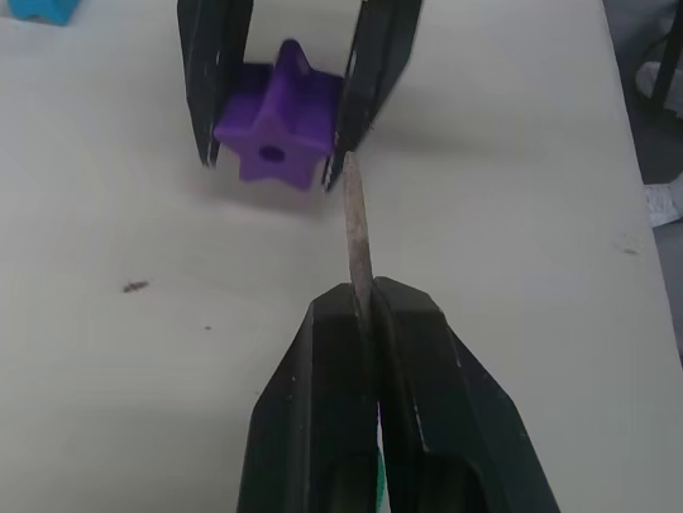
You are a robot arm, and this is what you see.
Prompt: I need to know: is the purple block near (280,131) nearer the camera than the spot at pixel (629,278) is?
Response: Yes.

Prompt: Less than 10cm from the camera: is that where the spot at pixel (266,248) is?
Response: No.

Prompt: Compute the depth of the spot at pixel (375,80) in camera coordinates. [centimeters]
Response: 12.9cm.

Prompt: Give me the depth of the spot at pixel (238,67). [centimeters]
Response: 14.1cm.

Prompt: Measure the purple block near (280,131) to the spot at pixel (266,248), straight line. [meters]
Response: 0.036m.

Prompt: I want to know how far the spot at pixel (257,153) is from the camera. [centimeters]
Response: 13.6cm.

